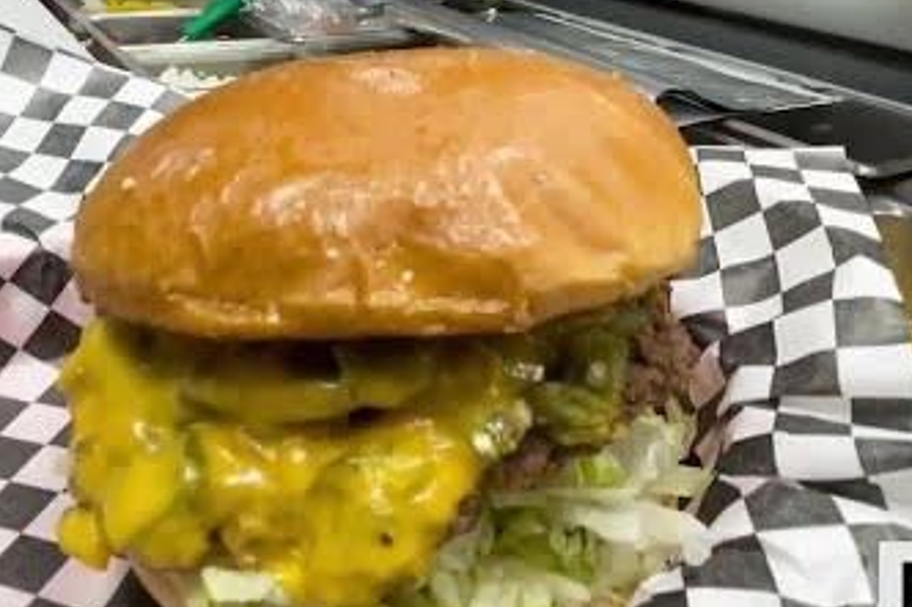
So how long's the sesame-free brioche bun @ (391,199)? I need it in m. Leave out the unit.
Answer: 0.121
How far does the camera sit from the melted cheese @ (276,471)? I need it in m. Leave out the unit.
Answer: 0.236
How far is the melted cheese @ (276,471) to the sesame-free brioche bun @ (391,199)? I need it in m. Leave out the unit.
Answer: 0.057
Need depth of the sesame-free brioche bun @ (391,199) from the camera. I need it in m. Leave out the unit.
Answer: 0.233
